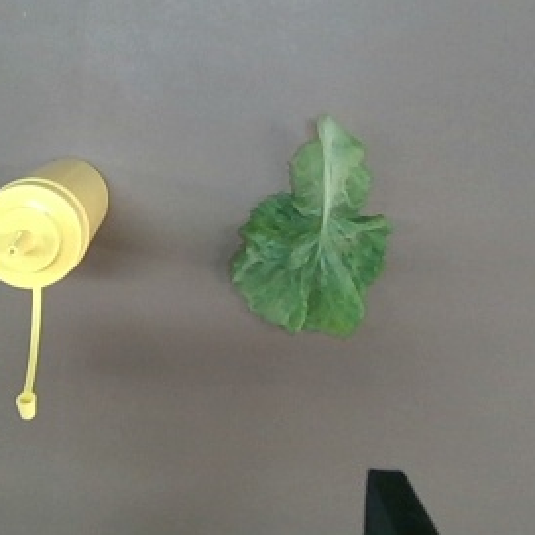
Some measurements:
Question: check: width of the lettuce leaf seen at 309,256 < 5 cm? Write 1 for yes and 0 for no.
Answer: 0

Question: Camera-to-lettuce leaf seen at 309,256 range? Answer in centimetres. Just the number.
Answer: 58.5

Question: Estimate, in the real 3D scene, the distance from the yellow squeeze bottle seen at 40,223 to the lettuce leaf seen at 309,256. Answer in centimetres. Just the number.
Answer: 23.6

